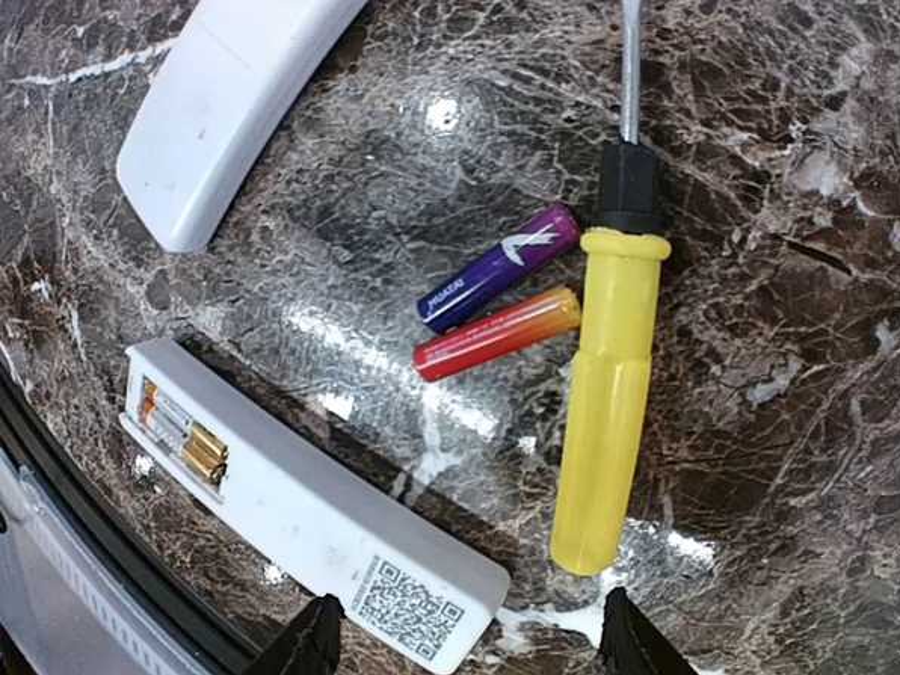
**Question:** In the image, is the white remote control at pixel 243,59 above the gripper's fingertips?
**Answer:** yes

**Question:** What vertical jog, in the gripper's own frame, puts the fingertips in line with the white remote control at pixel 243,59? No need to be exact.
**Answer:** up: 11 cm

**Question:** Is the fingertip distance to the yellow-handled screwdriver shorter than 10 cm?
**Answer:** yes

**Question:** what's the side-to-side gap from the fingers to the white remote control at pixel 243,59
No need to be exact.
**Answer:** left: 6 cm

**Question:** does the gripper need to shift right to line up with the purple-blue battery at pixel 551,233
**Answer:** yes

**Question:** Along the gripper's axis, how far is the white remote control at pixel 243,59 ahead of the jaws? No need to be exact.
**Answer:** 8 cm

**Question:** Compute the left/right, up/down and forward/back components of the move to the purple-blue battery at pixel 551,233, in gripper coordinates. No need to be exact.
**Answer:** right: 2 cm; up: 7 cm; forward: 5 cm

